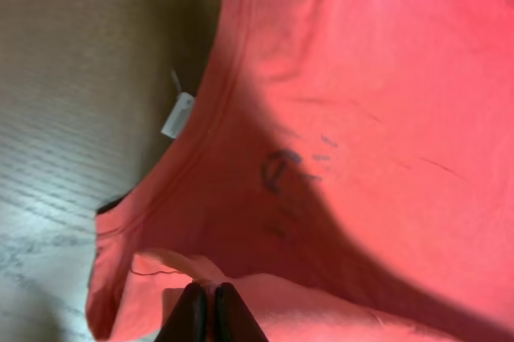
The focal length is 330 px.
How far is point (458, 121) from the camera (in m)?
0.303
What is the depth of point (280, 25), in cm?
23.6
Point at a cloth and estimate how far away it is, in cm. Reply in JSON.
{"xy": [333, 194], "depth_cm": 28.6}
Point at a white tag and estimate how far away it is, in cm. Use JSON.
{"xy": [175, 123], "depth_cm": 23.4}
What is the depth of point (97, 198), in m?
0.233
